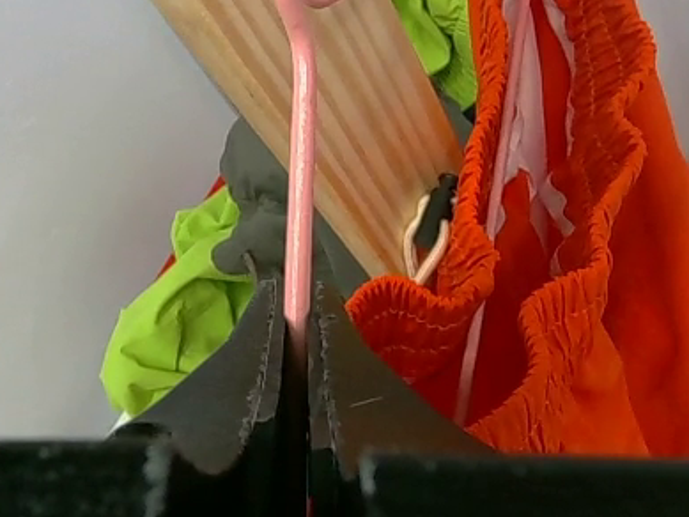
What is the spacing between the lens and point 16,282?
66.9 centimetres

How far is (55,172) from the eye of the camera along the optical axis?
2.249 ft

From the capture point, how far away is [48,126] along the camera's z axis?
67.2cm

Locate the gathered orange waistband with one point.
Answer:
(555, 188)

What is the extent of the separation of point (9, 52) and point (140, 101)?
15.9 centimetres

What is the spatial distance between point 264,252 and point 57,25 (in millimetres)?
348

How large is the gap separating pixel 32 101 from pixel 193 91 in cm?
21.2

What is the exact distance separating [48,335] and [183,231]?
0.628ft

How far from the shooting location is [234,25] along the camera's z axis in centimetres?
15.6

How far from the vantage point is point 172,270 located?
61.4cm

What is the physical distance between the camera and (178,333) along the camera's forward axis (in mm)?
589

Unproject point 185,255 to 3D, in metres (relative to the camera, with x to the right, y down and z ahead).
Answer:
(-0.147, -0.009, 0.623)

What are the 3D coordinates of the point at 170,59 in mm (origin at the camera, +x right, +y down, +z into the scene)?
(-202, -238, 782)

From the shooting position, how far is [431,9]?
573mm

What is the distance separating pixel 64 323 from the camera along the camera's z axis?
719 mm

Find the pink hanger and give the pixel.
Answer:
[300,117]
